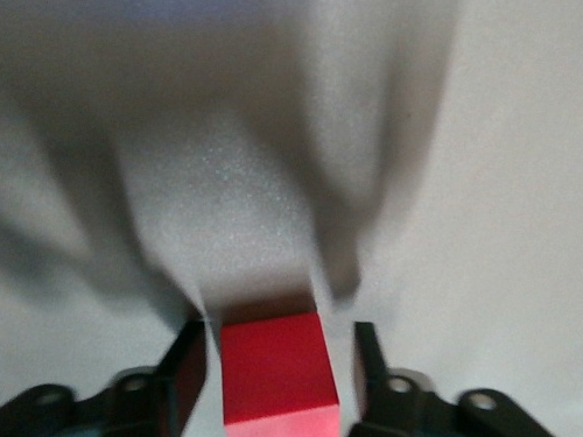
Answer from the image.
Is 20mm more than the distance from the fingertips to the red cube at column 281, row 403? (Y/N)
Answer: N.
